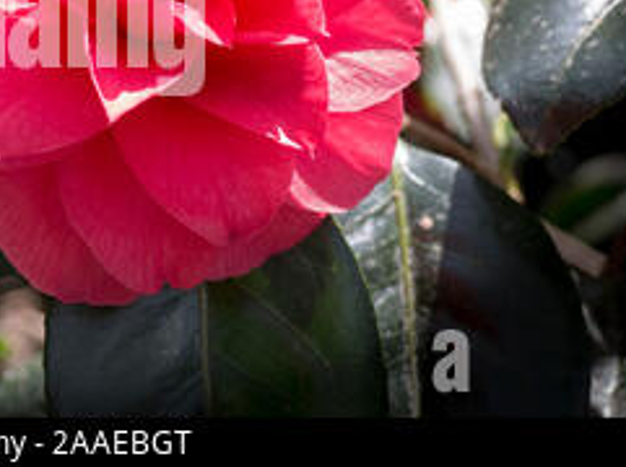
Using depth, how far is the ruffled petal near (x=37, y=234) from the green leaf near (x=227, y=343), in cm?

approximately 4.2cm

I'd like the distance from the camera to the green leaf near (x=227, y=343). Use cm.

approximately 28.9cm

